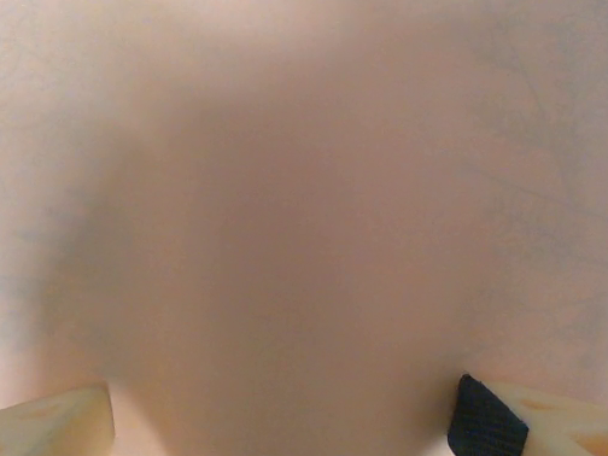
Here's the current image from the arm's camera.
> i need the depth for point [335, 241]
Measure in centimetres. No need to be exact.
Point [335, 241] is at a depth of 9 cm.
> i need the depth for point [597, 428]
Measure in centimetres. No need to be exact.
Point [597, 428] is at a depth of 7 cm.
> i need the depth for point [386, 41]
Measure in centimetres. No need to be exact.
Point [386, 41] is at a depth of 8 cm.
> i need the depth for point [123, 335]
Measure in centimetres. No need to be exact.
Point [123, 335] is at a depth of 9 cm.
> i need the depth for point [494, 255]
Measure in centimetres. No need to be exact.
Point [494, 255] is at a depth of 9 cm.
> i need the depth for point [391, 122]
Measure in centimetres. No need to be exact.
Point [391, 122] is at a depth of 8 cm.
